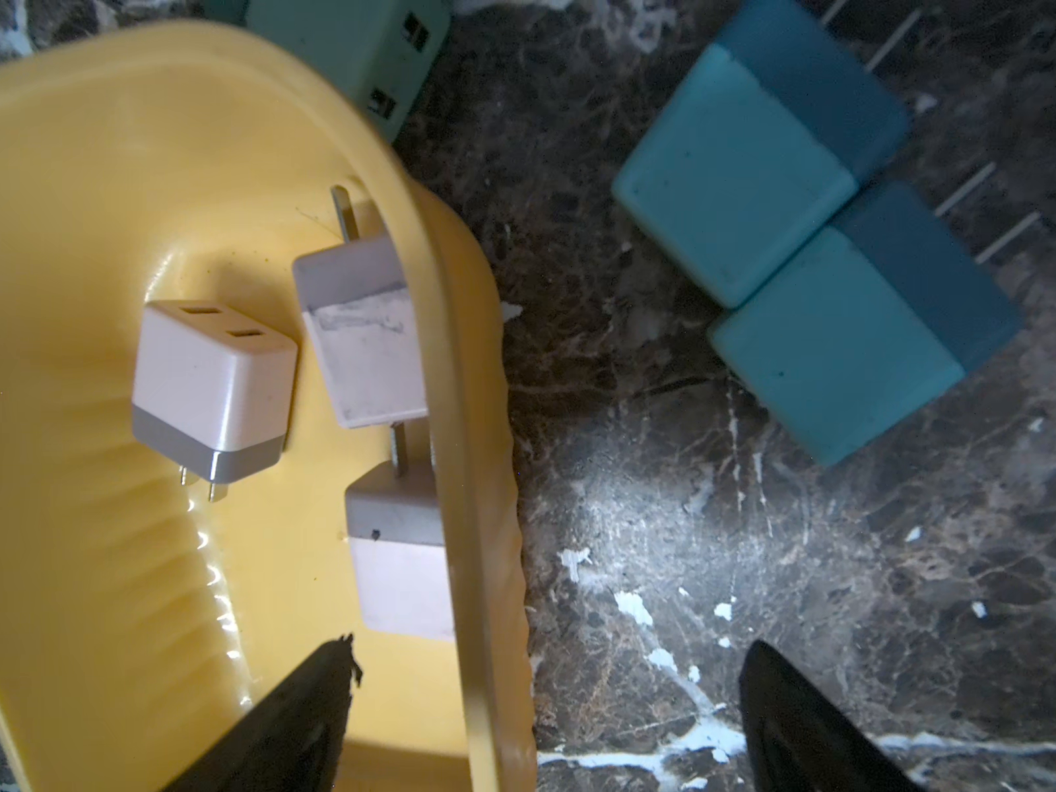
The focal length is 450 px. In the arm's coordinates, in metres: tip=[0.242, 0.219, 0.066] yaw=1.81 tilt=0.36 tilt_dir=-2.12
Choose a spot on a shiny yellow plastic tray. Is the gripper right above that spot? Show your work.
Shiny yellow plastic tray: pixel (127, 169)
Spot straight below the gripper: (587, 530)
Offset right in the image ≈ -0.114 m
Offset up in the image ≈ 0.099 m
Image right, in the arm's axes = (cos(yaw), sin(yaw)) = (cos(1.81), sin(1.81)) = (-0.237, 0.972)
Image up, in the arm's axes = (-sin(yaw), cos(yaw)) = (-0.972, -0.237)
Move = offset right × image right + offset up × image up = -0.114 × (-0.237, 0.972) + 0.099 × (-0.972, -0.237) = (-0.069, -0.134) m
Target = tip + move = (0.242, 0.219) + (-0.069, -0.134) = (0.173, 0.085) m
Length of the move = √((-0.069)² + (-0.134)²) = 0.151 m
Lined up (within 0.02 m)? 0.151 ≥ 0.02, so no
